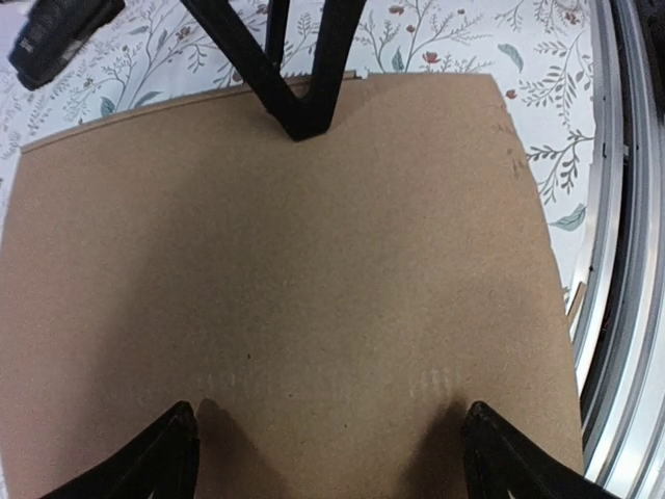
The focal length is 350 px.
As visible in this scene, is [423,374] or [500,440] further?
[423,374]

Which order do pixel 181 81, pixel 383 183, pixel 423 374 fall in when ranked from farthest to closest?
pixel 181 81 → pixel 383 183 → pixel 423 374

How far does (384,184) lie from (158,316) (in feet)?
0.292

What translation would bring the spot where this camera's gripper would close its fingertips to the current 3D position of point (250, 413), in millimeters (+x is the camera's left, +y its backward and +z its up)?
(24, -5, 1)

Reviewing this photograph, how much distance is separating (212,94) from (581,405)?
0.248 meters

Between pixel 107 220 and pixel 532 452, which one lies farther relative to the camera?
pixel 107 220

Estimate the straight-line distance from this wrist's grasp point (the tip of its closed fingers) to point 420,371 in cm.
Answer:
3.1

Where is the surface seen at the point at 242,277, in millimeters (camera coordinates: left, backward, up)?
(28, -111, -11)

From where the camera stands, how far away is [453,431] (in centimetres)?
9.1

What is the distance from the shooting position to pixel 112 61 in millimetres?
260

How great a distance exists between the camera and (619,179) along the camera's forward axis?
0.595 ft

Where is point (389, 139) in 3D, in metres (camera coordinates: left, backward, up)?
(-0.021, -0.123, 0.037)

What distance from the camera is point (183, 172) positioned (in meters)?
0.126

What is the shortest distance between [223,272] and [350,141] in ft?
0.208

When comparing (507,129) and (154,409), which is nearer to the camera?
(154,409)

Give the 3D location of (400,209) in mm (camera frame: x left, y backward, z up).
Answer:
(-23, -115, 11)

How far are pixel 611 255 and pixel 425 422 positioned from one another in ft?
0.555

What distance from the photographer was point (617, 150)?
18.7 cm

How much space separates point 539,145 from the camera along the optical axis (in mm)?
177

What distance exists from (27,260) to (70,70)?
28.0 cm

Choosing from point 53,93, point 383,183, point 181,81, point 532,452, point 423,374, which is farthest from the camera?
point 53,93

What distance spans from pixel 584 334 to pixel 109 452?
234 millimetres

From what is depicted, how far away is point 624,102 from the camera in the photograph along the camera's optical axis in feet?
0.643

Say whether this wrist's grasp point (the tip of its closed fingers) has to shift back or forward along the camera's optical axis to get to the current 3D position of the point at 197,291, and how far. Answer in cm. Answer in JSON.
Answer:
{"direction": "forward", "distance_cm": 1.8}

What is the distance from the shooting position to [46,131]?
25.1 cm

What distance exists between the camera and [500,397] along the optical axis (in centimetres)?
9.2

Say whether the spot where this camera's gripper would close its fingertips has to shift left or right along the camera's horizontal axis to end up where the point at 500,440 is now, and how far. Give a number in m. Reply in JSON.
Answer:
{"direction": "right", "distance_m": 0.041}
